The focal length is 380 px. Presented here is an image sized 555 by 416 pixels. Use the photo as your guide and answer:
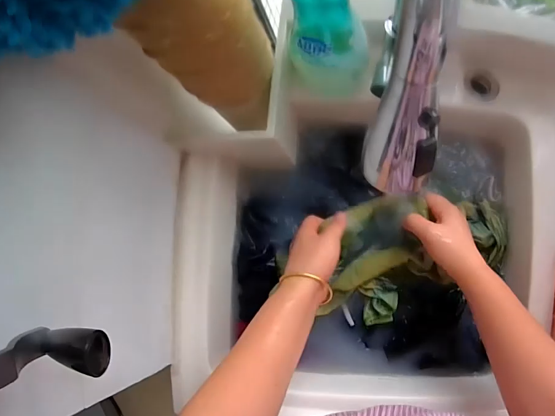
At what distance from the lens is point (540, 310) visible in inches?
16.70

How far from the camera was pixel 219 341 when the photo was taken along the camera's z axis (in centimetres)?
54.2

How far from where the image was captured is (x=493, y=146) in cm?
53.0

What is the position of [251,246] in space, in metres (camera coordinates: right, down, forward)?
(-0.039, 0.059, 0.577)

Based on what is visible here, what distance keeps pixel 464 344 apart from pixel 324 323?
22.2 centimetres

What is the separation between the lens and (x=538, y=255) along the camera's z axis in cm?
43.4

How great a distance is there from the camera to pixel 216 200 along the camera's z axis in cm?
54.9

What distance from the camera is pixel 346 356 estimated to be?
0.54m

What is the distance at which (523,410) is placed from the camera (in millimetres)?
292

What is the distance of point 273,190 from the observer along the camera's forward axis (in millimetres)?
593

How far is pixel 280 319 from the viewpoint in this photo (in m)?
0.40

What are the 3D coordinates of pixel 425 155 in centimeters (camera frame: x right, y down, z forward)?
(9.0, -3.4, 21.9)

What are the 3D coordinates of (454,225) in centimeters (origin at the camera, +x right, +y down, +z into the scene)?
(22.1, 1.8, 43.8)
